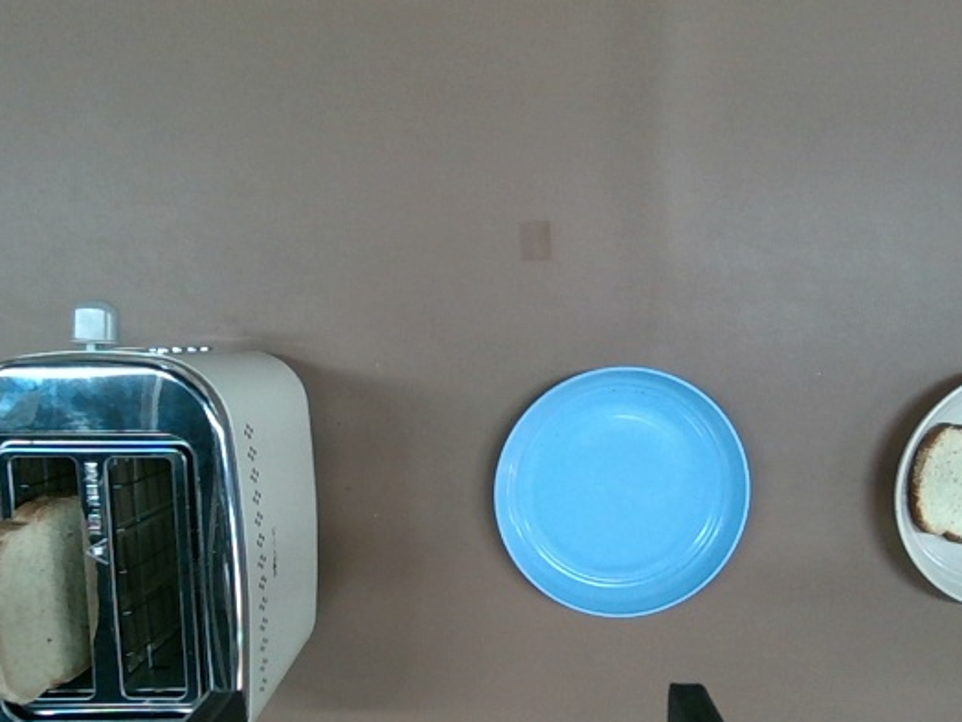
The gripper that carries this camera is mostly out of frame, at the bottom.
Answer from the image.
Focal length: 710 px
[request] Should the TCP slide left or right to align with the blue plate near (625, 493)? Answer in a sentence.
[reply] With the gripper as reference, the blue plate near (625, 493) sits to the right.
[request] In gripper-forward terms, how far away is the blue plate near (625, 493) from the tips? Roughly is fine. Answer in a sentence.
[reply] In the gripper's forward direction, the gap from the tips to the blue plate near (625, 493) measures 402 millimetres.
